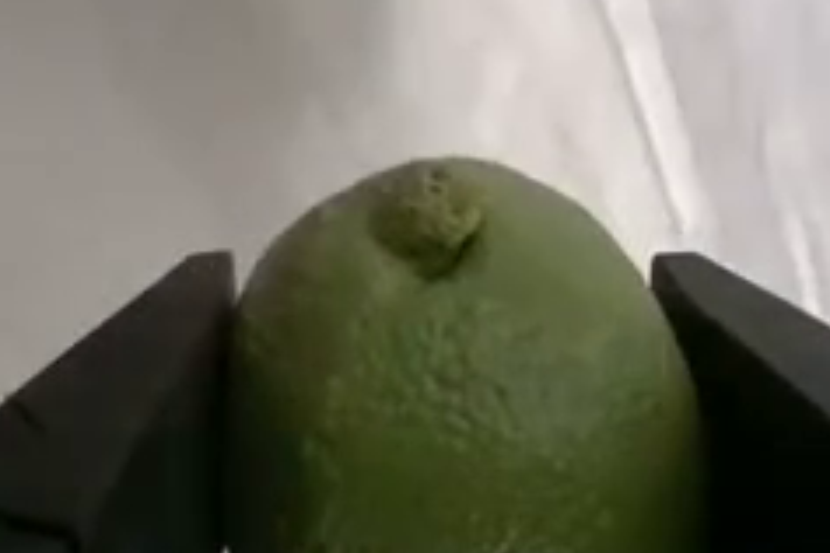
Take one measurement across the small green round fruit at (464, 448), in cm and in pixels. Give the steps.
True size ≈ 3.5 cm
Endpoints: (229, 448), (698, 448)
Size in pixels = 698 - 229 = 469 px
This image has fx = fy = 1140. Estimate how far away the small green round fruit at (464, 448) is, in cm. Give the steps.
Distance from the camera = focal length · true size / size in pixels = 1140 · 3.5 / 469 = 8.5 cm
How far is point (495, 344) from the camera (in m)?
0.08
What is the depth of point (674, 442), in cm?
8.3
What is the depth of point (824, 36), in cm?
18.2
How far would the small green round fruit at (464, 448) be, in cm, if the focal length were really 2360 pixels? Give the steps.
Distance from the camera = focal length · true size / size in pixels = 2360 · 3.5 / 469 = 17.6 cm
